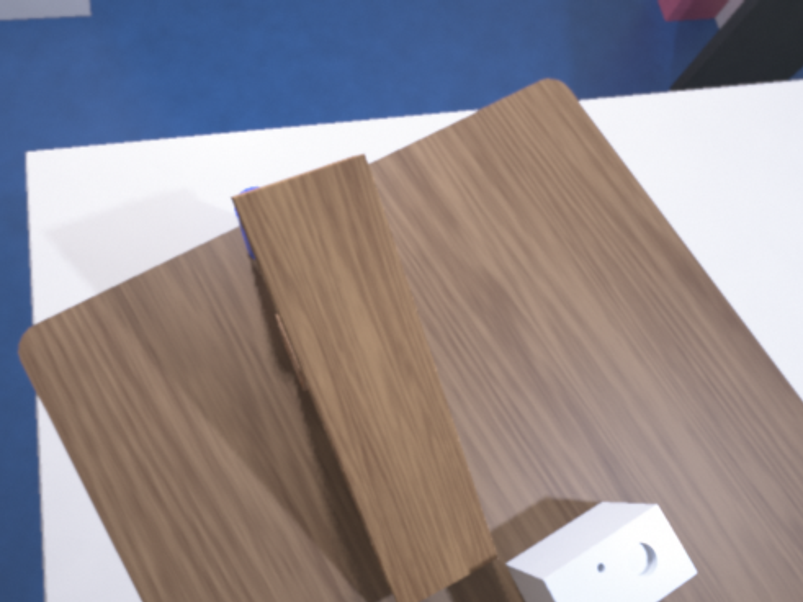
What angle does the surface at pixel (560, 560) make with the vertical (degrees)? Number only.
1
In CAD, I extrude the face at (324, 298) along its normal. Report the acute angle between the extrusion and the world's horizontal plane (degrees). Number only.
60
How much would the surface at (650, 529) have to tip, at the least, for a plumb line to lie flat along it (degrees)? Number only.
90
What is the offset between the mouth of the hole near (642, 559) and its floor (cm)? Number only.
0.6
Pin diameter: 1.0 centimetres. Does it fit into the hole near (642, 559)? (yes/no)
yes
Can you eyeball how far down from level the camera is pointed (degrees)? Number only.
71
